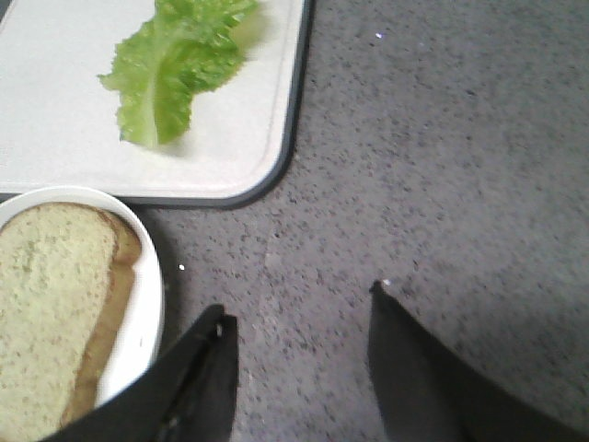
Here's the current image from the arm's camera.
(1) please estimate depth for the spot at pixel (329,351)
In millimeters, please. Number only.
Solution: 244
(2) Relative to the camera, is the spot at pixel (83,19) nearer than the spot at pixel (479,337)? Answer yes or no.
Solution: No
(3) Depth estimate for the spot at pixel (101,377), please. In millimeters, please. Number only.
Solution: 262
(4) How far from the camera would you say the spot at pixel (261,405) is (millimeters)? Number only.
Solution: 240
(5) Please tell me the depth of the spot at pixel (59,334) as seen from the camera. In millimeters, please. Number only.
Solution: 259
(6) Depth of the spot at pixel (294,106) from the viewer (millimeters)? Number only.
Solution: 313
